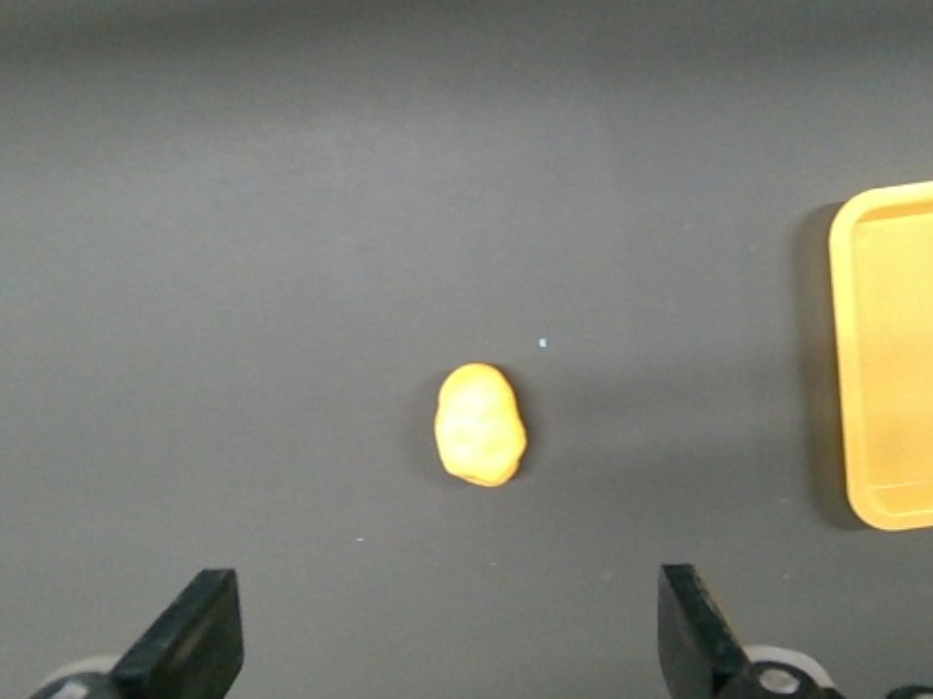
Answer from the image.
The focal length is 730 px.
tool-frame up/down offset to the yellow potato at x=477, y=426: 0.034 meters down
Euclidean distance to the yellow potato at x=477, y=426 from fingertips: 0.373 meters
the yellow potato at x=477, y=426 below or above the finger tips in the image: above
